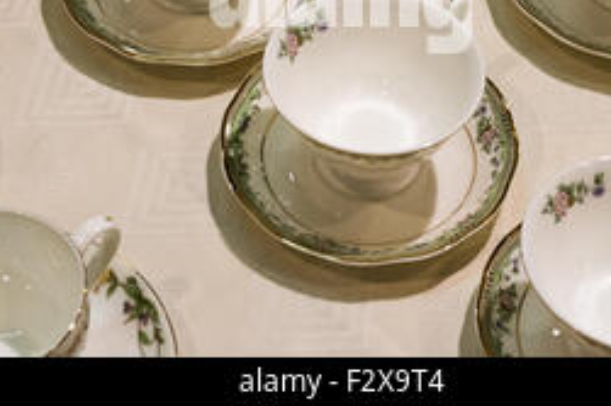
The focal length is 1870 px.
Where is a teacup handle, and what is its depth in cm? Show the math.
Pixel: (96, 246)
Edge pixels: (88, 290), (101, 215)
Span in pixels = √((101 - 88)² + (290 - 215)²) = 76 px
Actual span ≈ 3.2 cm
Distance = focal length · actual span / span in pixels = 1870 · 3.2 / 76 = 78.7 cm
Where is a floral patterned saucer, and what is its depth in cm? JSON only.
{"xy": [105, 329], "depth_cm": 78.2}
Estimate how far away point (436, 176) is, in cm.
85.1
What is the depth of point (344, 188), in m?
0.841
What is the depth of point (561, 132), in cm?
88.6
